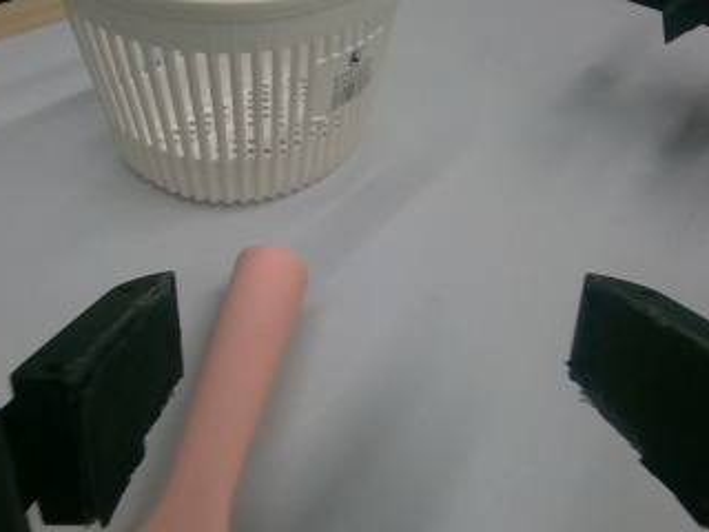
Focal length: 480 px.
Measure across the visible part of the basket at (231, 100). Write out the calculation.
Physical size ≈ 13.2 cm
Edge pixels: (100, 101), (373, 101)
Size in the image = 373 - 100 = 273 px
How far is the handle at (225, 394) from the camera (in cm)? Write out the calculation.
Physical size ≈ 2.3 cm
Edge pixels: (199, 385), (264, 408)
Size in the image = √((264 - 199)² + (408 - 385)²) = 69 px
Depth = focal length × physical size / size in the image = 480 × 2.3 / 69 = 16.0 cm
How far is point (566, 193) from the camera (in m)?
0.28
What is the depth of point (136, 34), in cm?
17.5
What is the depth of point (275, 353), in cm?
17.4
